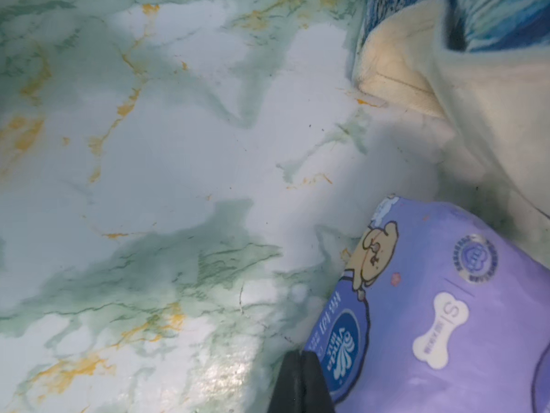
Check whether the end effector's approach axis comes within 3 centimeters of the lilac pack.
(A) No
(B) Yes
A
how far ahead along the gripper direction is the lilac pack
0.6 centimeters
